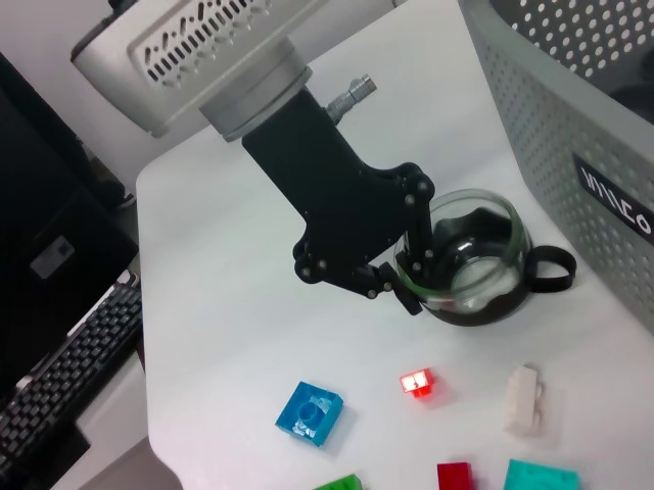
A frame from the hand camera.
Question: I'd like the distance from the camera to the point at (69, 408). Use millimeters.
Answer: 780 millimeters.

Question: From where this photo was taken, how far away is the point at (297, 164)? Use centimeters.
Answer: 26.5 centimeters.

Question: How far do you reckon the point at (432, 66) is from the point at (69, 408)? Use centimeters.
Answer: 59.5 centimeters.

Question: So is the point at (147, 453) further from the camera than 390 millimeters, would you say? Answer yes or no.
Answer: Yes.

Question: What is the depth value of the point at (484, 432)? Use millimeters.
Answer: 326 millimeters.

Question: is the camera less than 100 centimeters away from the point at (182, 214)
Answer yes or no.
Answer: Yes.

